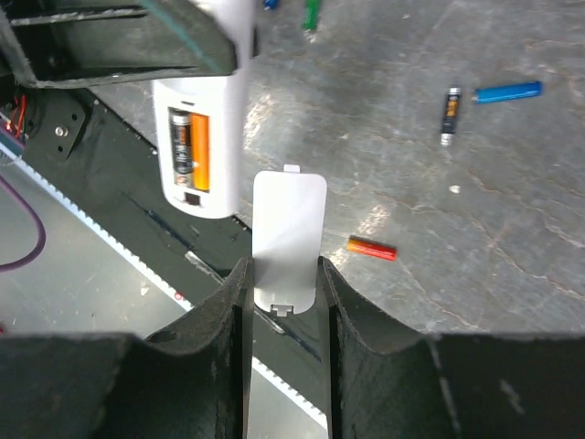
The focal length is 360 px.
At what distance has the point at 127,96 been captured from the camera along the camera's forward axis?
336 mm

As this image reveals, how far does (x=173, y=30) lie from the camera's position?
13.1cm

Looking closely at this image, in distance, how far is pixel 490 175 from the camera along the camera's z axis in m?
0.28

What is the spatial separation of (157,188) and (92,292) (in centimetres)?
17.1

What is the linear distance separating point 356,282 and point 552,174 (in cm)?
17.9

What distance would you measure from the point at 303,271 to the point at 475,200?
20.6 centimetres

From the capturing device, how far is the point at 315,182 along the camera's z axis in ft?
0.42

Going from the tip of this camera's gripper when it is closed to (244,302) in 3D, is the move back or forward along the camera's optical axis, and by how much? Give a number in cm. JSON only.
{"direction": "back", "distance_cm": 5.1}

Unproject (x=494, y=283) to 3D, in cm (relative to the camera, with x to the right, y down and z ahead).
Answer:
(17.4, 5.4, 30.3)

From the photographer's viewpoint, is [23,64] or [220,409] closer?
[220,409]

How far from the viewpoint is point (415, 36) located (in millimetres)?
262

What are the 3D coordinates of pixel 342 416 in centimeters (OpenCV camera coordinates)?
(1.1, 4.1, 7.4)

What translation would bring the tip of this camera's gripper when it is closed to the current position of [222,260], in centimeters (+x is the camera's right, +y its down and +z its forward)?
(-6.7, 2.3, 21.5)

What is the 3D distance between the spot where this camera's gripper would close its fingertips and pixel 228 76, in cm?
8.2

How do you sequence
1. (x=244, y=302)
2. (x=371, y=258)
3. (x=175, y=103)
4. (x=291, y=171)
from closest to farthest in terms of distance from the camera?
(x=244, y=302)
(x=291, y=171)
(x=175, y=103)
(x=371, y=258)

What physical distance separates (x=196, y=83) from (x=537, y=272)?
299 millimetres

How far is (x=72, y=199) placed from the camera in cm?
38.9

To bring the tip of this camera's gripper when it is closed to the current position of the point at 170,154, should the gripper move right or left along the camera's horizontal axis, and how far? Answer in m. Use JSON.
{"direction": "left", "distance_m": 0.057}

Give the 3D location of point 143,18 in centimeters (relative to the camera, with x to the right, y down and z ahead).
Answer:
(-5.5, -7.4, 13.1)

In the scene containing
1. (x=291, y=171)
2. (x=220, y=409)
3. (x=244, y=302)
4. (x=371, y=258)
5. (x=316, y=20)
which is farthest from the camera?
(x=371, y=258)

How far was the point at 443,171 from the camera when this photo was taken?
0.29m

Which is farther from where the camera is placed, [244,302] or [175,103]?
[175,103]

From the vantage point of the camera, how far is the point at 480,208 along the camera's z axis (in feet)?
0.94

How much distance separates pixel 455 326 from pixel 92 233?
38.8cm

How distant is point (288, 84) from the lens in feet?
0.97

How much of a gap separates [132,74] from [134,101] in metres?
0.22

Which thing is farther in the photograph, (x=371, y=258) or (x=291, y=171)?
(x=371, y=258)
